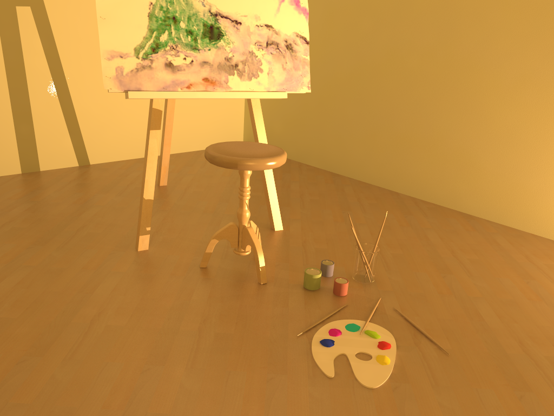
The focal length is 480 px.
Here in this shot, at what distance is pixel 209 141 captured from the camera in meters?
4.38

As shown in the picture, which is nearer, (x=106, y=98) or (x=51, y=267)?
(x=51, y=267)

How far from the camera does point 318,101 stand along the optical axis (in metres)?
3.86

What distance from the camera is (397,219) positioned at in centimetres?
294

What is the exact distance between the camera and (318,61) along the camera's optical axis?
3787 mm

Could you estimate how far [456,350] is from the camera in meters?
1.70

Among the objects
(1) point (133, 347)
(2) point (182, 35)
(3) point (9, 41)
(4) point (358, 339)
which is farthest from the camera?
(3) point (9, 41)

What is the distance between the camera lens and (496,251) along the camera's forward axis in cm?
256

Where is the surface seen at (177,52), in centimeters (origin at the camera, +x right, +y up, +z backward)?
(-45, 71, -220)

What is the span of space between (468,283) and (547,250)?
2.46 feet

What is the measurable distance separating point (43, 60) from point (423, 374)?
10.0 feet

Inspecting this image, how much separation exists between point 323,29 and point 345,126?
762 millimetres

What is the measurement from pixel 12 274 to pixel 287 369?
1.26m

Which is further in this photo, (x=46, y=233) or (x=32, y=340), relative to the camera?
(x=46, y=233)

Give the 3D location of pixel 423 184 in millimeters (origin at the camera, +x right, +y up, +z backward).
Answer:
(1011, 163, -3314)

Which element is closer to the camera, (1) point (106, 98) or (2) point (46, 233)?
(2) point (46, 233)

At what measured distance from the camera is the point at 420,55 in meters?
3.15

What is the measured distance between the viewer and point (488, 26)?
9.22ft

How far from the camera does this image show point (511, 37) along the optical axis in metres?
2.73

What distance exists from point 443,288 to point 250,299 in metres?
0.87

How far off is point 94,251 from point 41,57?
1.71 meters

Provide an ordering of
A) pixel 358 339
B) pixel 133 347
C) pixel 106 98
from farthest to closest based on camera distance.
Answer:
pixel 106 98, pixel 358 339, pixel 133 347

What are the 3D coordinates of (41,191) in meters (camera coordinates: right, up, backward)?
(-1.48, 0.10, -3.02)
